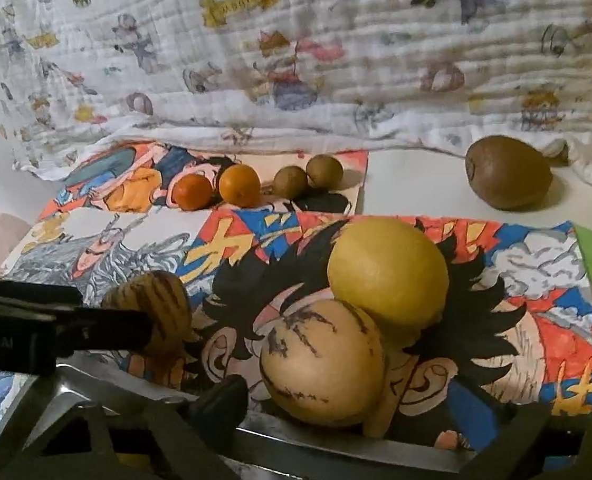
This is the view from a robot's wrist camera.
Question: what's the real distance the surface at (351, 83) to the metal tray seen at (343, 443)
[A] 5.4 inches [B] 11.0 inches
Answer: B

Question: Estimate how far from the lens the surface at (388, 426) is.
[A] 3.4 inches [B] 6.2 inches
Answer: B

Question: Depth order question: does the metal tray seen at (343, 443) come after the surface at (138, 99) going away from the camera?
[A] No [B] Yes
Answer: A

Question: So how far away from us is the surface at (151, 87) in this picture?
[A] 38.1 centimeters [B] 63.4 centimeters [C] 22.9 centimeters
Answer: A

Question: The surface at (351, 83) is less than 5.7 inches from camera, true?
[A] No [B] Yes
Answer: A

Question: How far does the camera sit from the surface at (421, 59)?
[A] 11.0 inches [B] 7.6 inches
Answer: A

